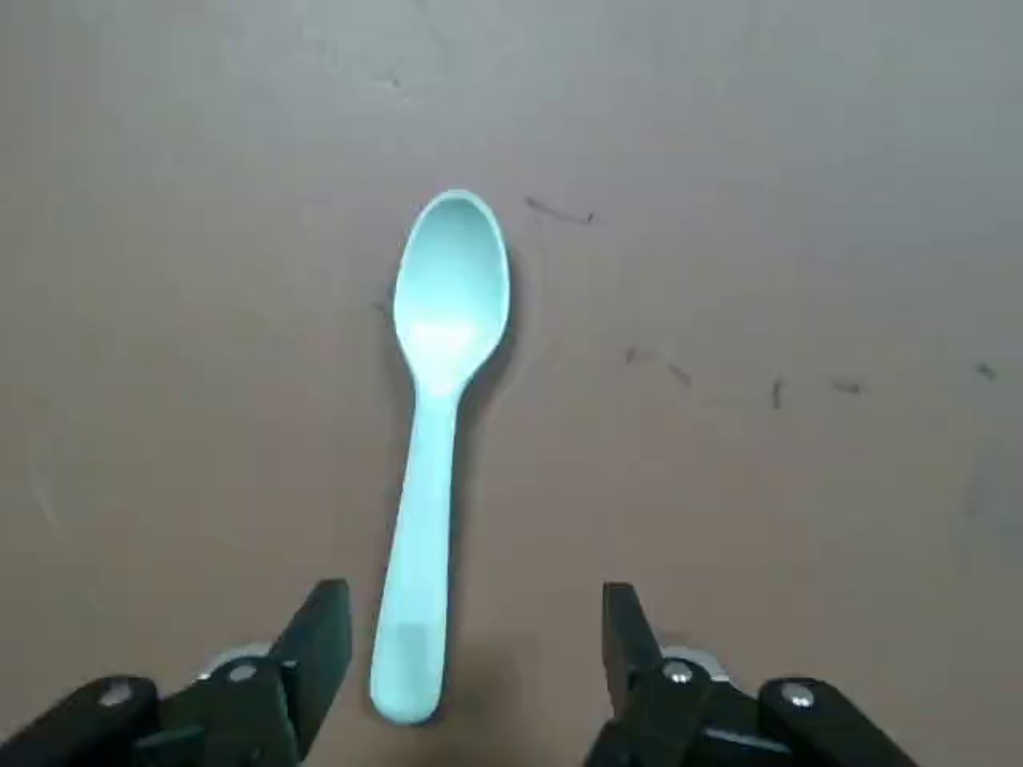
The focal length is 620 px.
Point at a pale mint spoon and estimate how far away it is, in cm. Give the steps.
Position in the image: (435, 430)
Edges: (413, 723), (462, 190)
Size in pixels = √((462 − 413)² + (723 − 190)²) = 535 px
Actual size ≈ 15.3 cm
Distance from the camera = focal length × actual size / size in pixels = 620 × 15.3 / 535 = 17.7 cm
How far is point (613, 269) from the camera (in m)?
0.177
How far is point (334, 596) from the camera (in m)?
0.135
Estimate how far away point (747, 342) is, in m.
0.174
